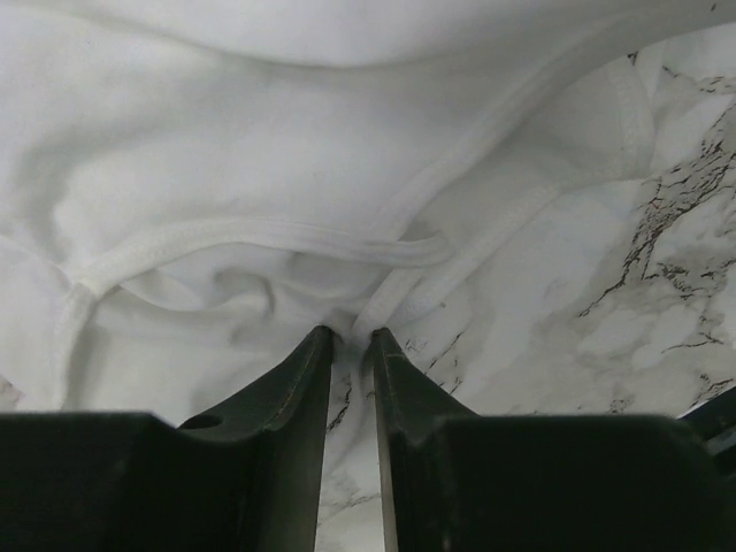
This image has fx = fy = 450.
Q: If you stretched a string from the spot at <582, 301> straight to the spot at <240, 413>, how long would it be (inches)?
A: 4.7 in.
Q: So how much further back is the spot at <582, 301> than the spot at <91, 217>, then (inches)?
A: 0.8 in.
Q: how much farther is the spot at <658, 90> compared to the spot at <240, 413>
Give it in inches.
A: 2.1 in.
